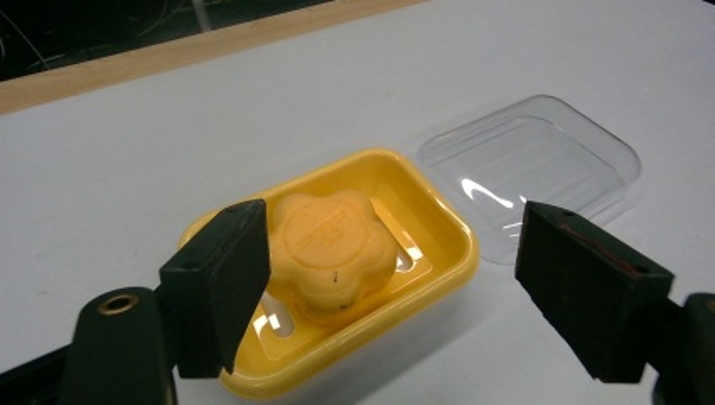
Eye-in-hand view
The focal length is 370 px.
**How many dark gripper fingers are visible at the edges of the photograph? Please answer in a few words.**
Two gripper fingers.

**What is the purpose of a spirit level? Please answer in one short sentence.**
A spirit level shows whether a surface is horizontal or vertical.

**Distance, the lid @ (542, 161) to the dish @ (439, 228)?**
Approximately 12.0 cm

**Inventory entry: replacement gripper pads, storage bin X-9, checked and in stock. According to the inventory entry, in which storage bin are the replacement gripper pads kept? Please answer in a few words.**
Bin X-9.

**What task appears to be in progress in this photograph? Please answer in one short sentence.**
A gripper appears to be handling a yellow dish that holds a lumpy block.

**Is the spot at (565, 287) further back in the scene than the lid @ (542, 161)?**
No

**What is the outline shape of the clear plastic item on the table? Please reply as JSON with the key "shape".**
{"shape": "rounded rectangle"}

**Can you tell if the dish @ (439, 228) is more than 44 cm away from the camera?**
No

**How much distance separates the camera from the spot at (41, 324)?**
Approximately 18.3 cm

